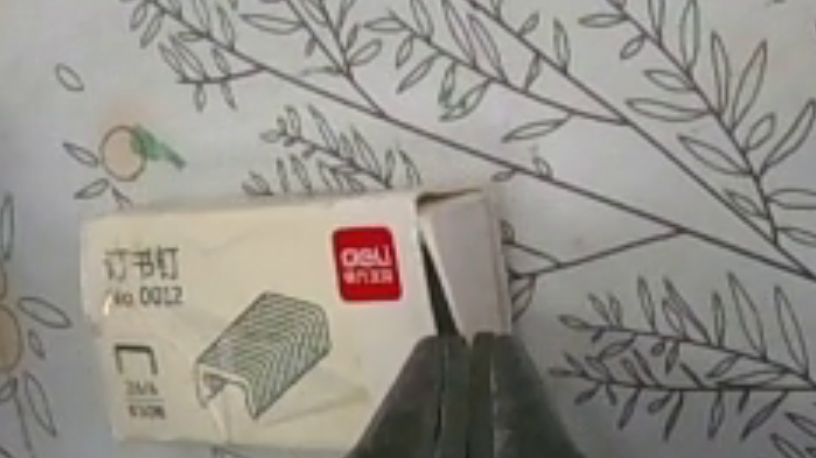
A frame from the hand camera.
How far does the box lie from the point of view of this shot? 164mm
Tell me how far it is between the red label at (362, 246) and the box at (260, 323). 19mm
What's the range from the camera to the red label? 154mm
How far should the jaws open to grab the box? 29mm
